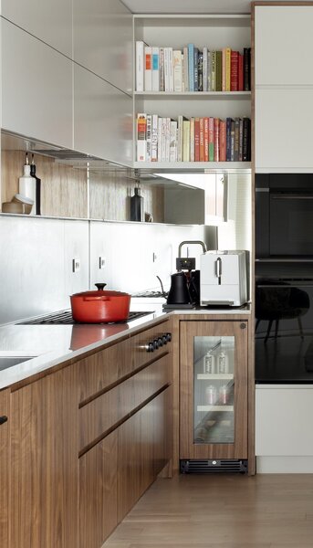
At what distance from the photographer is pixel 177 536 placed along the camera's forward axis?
4.21 metres

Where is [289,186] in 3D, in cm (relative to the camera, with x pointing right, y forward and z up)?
(72, 529, 47)

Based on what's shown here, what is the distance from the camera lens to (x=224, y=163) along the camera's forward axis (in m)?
5.45

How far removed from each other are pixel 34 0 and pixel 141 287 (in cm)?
298

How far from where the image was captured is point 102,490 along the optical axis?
3.68m

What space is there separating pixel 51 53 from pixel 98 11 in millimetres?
880

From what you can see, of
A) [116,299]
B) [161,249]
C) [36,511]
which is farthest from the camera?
[161,249]

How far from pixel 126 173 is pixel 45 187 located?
3.83 ft

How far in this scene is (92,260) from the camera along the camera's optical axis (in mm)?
5422

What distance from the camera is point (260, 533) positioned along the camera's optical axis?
4.22m

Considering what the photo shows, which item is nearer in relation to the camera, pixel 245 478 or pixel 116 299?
pixel 116 299

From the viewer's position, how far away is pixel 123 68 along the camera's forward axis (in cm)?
518

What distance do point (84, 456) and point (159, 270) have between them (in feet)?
10.6

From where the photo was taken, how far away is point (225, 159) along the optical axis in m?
5.48

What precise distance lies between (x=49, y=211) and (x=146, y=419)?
1.09 meters

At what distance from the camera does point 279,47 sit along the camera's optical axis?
17.2 ft

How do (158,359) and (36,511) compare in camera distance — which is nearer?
(36,511)

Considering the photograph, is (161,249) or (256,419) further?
(161,249)

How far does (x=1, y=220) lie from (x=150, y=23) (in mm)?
2000

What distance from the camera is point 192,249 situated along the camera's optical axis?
22.0ft

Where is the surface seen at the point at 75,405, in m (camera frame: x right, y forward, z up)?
(-0.27, 3.26, -0.44)

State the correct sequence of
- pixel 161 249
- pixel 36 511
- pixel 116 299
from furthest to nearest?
pixel 161 249 > pixel 116 299 > pixel 36 511

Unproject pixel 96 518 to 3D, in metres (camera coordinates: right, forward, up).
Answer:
(-0.22, 3.58, -0.89)
